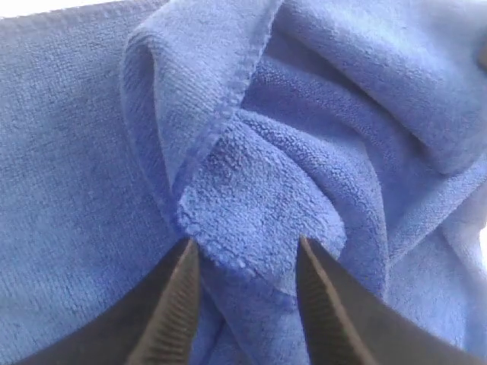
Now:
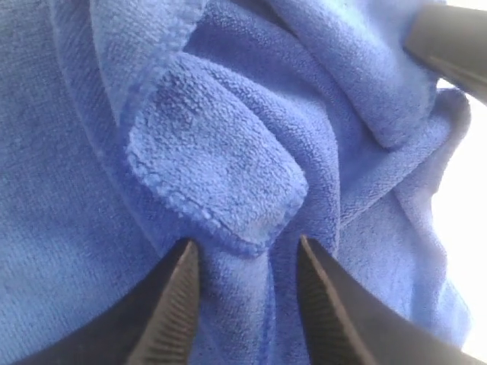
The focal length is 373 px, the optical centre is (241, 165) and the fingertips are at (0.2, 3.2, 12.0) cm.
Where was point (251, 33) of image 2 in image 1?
[292, 85]
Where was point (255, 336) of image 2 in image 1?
out of view
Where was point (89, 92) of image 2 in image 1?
[152, 149]
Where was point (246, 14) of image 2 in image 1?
[287, 69]
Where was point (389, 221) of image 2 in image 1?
[437, 258]
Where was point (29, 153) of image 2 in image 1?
[99, 203]
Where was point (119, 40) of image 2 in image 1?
[180, 110]
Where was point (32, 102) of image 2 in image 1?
[103, 158]
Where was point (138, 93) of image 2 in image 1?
[195, 156]
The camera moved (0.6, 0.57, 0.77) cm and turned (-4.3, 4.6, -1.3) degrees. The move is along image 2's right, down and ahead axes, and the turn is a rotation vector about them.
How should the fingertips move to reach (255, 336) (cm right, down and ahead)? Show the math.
Same point in image 1: out of view, so can't triangulate
Depth by eye ≈ 13.1 cm
Right of the camera = (x - centre x) × depth / focal length = (255 - 241) × 13.1 / 373 = 0.5 cm
Down from the camera = (y - centre y) × depth / focal length = (336 - 165) × 13.1 / 373 = 6.0 cm
Offset = (right, down, depth) - fingertips = (0.5, 6.0, 13.1) - (0.2, 3.2, 12.0) = (0.3, 2.8, 1.1) cm
If I closed now, would that point be between the fingertips? no
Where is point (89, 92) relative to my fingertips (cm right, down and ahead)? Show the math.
Same point in image 1: (152, 149)
Lens distortion: small
With the camera's turn undone = (152, 149) rotated by (4.3, -4.6, 1.3) degrees = (120, 118)
Disparity in x = 120 - 89 = 31 px
Pixels from centre = 120 - 241 = -121 px
Depth = (focal length × move right - pixels from centre × move ahead) / disparity = (373 × 0.6 - (-121) × 0.77) / 31 = (223.8 - (-93.17)) / 31 = 316.97 / 31 = 10.2 cm
Right of the camera = (x - centre x) × depth / focal length = (89 - 241) × 10.2 / 373 = -4.2 cm
Down from the camera = (y - centre y) × depth / focal length = (92 - 165) × 10.2 / 373 = -2.0 cm
Offset = (right, down, depth) - fingertips = (-4.2, -2.0, 10.2) - (0.2, 3.2, 12.0) = (-4.4, -5.2, -1.8) cm
If I closed now, would that point be between the fingertips? no
